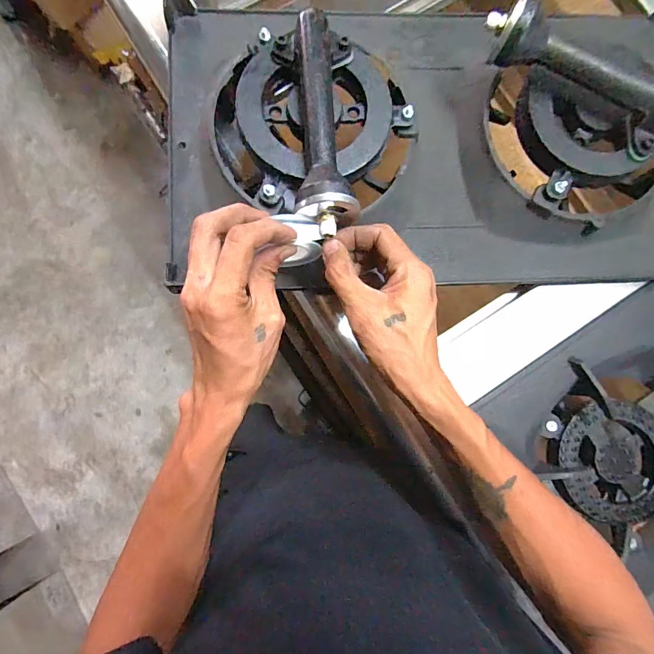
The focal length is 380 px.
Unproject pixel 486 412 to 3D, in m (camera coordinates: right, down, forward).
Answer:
(0.157, 0.086, 0.374)

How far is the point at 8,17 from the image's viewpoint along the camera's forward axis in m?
1.448

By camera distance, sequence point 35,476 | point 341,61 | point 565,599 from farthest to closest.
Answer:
point 35,476, point 341,61, point 565,599

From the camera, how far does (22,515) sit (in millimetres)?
1237

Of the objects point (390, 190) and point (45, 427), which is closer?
point (390, 190)

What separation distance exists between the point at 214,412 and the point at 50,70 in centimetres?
180.0

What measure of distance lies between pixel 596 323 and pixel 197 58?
0.483m

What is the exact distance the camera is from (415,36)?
0.422m

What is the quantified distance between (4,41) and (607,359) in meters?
2.090

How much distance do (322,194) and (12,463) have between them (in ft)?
5.013

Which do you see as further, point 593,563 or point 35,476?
point 35,476

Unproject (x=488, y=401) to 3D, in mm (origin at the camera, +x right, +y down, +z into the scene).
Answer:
(160, 75, 377)

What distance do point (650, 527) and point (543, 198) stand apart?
1.176ft

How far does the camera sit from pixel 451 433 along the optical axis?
0.919 feet

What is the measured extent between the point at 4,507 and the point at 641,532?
169.5 cm

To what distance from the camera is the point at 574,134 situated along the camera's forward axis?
1.195 ft

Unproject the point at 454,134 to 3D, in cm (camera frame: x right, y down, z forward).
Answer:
(13.0, -19.4, 40.6)

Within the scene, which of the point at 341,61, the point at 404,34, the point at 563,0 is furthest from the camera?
the point at 563,0

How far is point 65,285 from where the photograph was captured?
1374mm

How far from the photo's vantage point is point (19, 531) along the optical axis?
124.1cm

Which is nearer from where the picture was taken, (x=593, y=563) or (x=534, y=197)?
(x=593, y=563)

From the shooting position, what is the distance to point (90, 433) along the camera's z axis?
1.290 meters

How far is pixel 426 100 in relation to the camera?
15.95 inches
